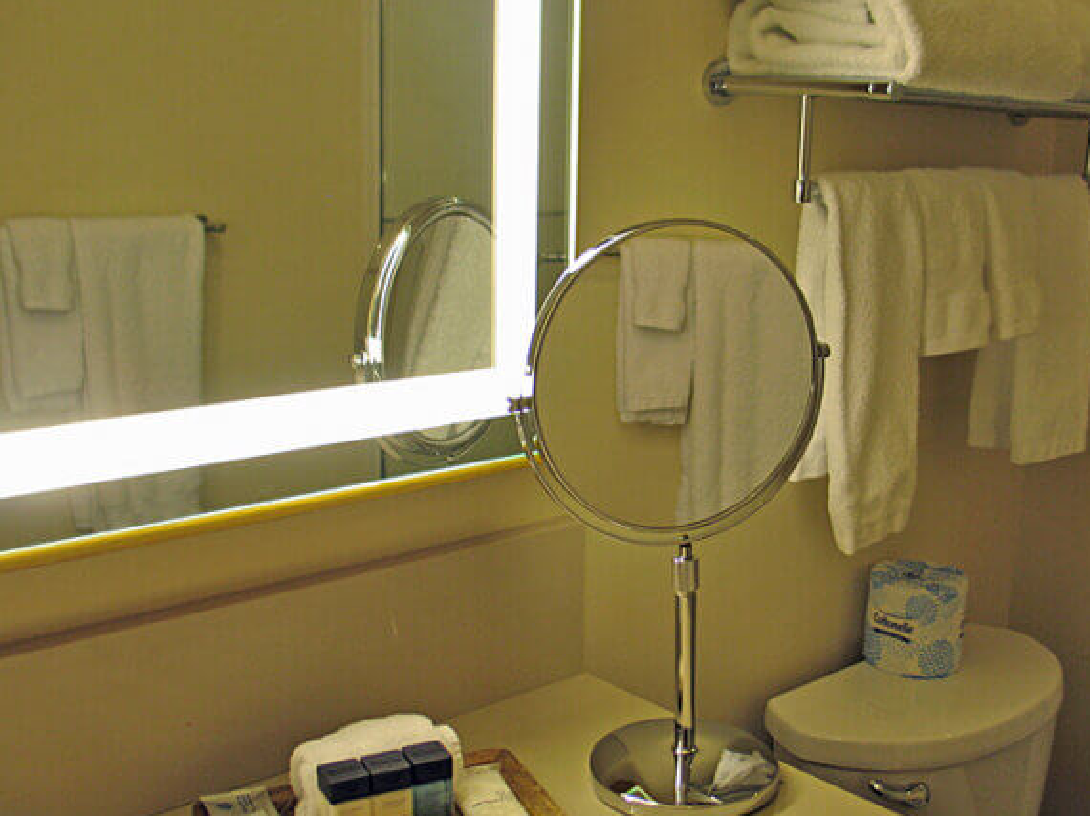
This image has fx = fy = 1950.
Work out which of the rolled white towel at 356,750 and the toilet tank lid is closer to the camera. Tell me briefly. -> Closer: the rolled white towel
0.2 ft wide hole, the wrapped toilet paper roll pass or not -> no
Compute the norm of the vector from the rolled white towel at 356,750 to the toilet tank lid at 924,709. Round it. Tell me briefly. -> 2 ft or so.
